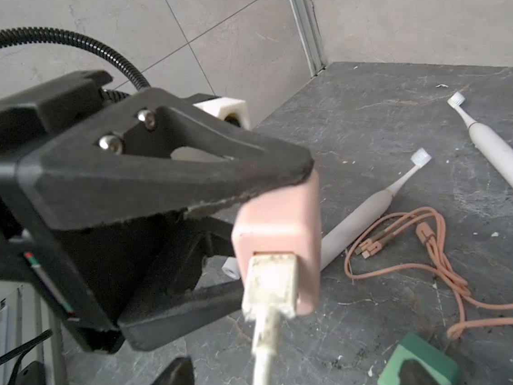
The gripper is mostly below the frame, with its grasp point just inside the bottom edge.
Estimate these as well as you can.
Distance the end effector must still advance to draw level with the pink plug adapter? Roughly 0.015 m
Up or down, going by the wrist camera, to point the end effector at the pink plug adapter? Up
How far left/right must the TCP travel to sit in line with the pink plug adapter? Left by 0.007 m
